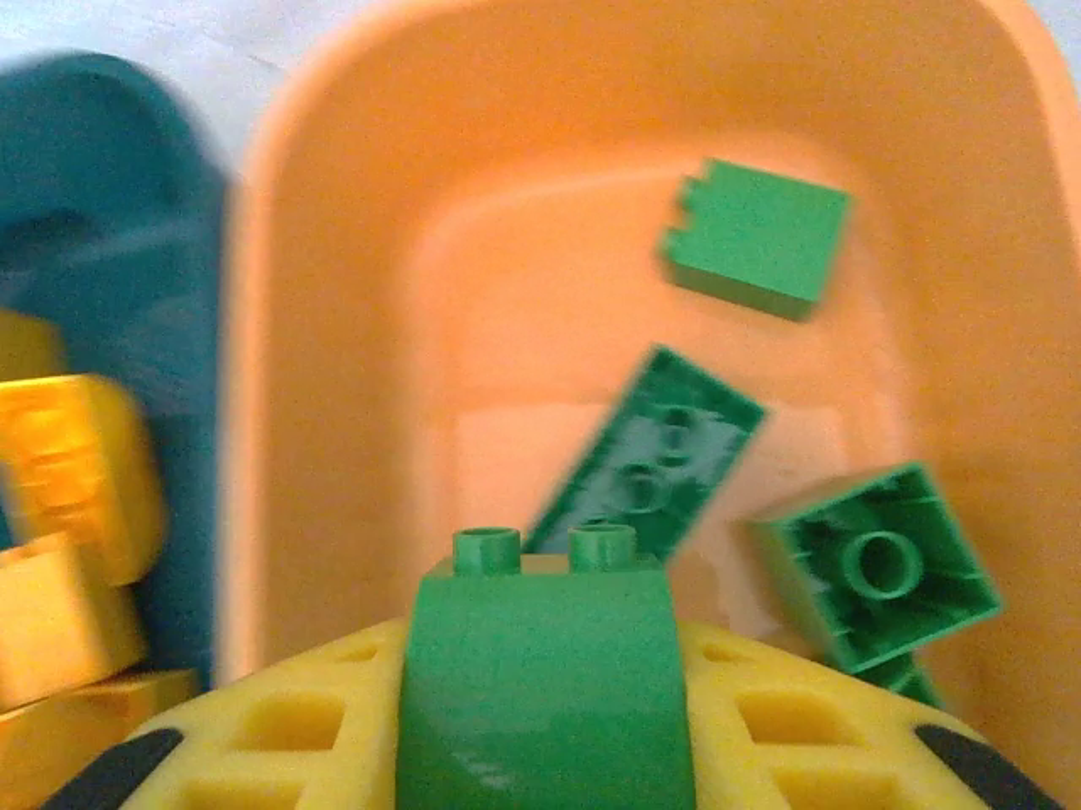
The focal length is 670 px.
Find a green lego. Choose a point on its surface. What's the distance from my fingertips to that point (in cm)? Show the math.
Where the fingertips would meet: at (543, 657), depth ≈ 9.3 cm
Green lego: at (755, 245), depth ≈ 17.2 cm
Forward = object depth - fingertip depth = 17.2 - 9.3 = 7.9 cm
Right of the fingertips ≈ 5.7 cm
Down from the fingertips ≈ -7.7 cm
Distance = √(forward² + right² + down²) = √(7.9² + 5.7² + (-7.7)²) = 12.4 cm
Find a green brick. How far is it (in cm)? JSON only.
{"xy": [875, 569], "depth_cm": 14.0}
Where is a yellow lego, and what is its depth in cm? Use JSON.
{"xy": [80, 480], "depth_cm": 19.0}
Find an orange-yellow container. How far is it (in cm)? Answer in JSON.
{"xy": [451, 294], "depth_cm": 20.8}
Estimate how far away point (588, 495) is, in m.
0.170
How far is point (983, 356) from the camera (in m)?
0.136
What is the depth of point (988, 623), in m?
0.144
